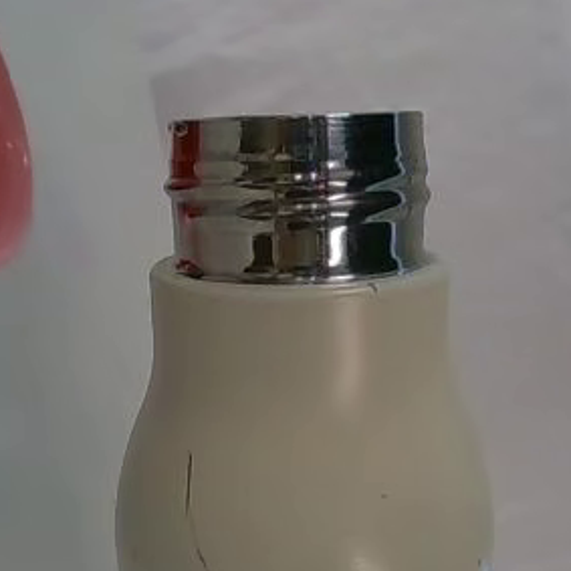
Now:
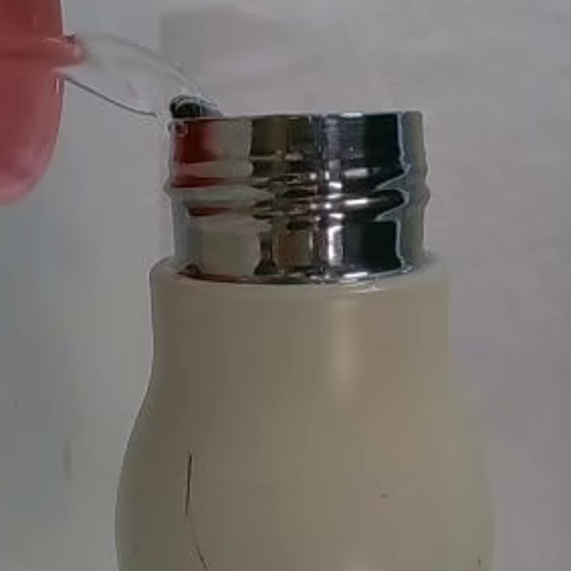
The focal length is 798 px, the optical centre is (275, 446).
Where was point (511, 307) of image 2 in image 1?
[542, 280]
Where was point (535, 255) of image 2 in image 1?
[556, 223]
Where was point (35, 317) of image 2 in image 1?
[75, 377]
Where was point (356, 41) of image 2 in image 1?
[339, 58]
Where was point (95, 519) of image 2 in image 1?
hidden
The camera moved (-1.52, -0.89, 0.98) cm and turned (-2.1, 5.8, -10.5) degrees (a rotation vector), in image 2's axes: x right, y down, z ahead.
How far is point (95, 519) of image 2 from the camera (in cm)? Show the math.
Match in image 1: hidden, so can't triangulate
Depth ≈ 40.3 cm
